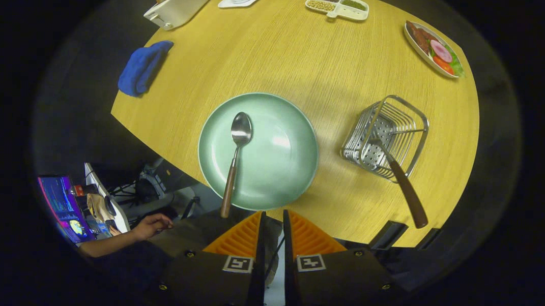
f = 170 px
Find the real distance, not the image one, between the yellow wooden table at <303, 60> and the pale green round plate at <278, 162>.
0.218 m
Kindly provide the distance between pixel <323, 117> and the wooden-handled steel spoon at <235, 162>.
0.168 m
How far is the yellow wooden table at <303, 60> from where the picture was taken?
0.259 m
